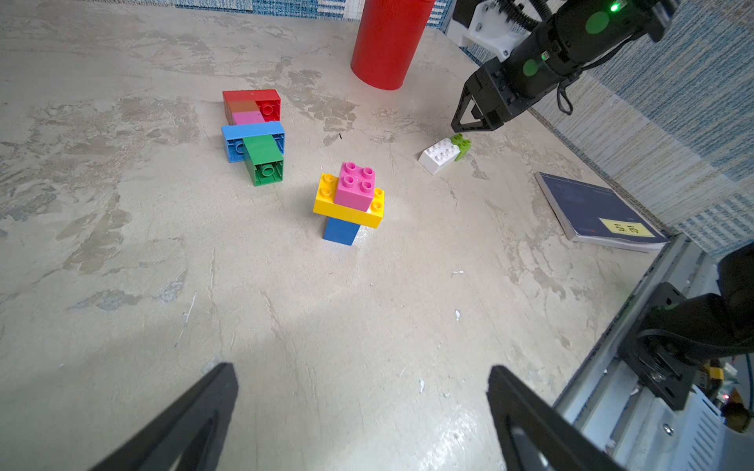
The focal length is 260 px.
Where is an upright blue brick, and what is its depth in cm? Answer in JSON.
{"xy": [341, 232], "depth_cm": 26.5}
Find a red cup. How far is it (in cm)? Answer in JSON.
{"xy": [388, 40], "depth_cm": 42.1}
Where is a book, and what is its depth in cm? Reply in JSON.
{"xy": [595, 212], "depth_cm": 43.6}
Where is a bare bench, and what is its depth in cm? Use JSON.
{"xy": [122, 265], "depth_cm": 21.0}
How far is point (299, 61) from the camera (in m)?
0.45
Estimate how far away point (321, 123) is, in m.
0.37
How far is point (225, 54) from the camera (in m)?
0.40
